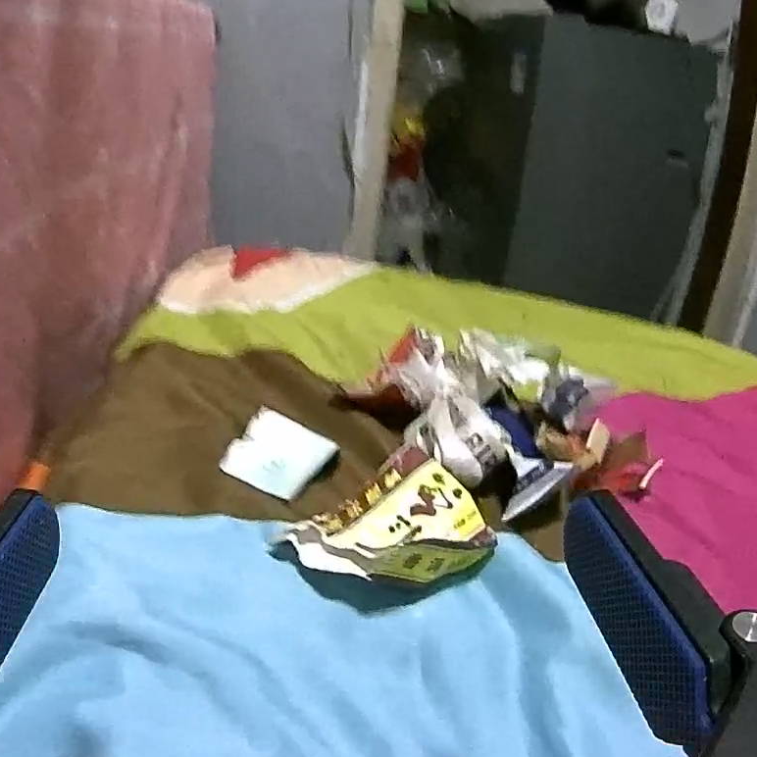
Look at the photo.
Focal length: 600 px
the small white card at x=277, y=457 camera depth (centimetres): 25.6
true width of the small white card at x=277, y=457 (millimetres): 36
